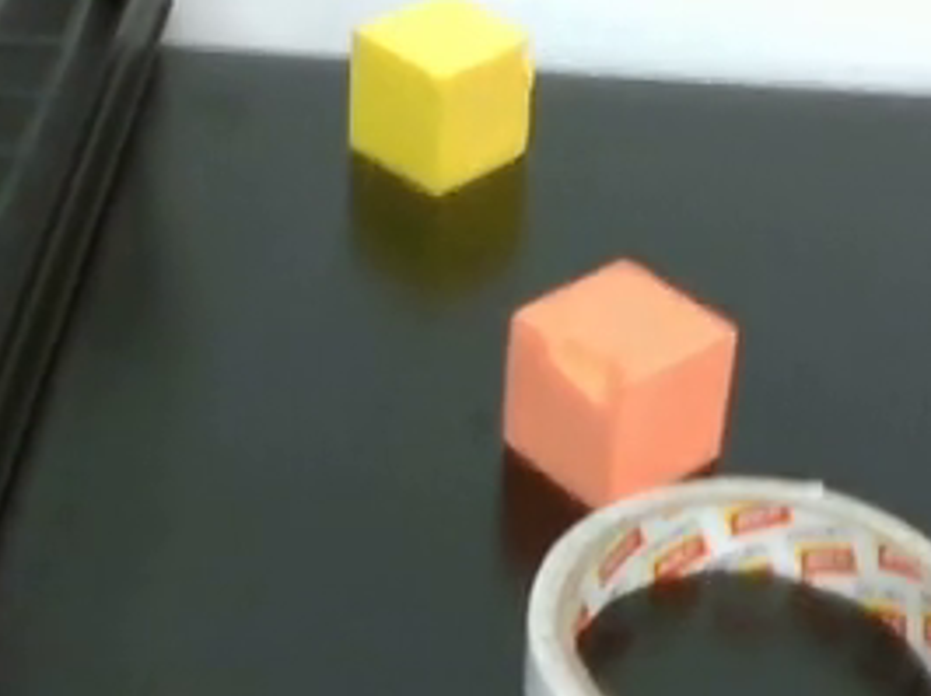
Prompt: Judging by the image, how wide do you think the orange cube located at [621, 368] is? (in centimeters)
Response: 5.5cm.

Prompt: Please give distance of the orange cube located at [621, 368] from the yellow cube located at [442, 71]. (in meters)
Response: 0.145m.

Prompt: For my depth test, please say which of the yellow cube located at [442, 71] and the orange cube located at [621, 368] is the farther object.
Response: The yellow cube.

